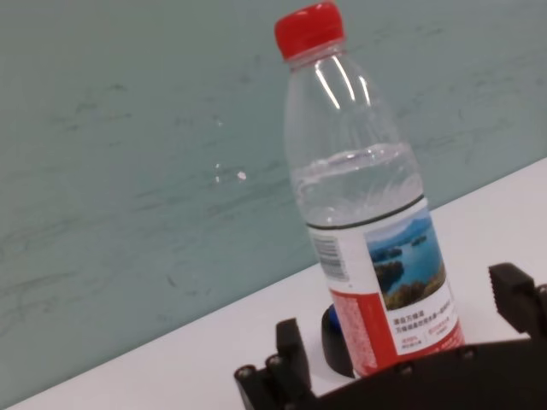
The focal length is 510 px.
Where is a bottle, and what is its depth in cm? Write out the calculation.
Pixel: (355, 179)
Edge pixels: (298, 203), (417, 165)
Span in pixels = sqrt((417 - 298)^2 + (203 - 165)^2) = 125 px
Actual span: about 6.2 cm
Depth = focal length * actual span / span in pixels = 510 * 6.2 / 125 = 25.3 cm
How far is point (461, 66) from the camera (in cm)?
64.3
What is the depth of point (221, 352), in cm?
44.6
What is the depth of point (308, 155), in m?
0.25
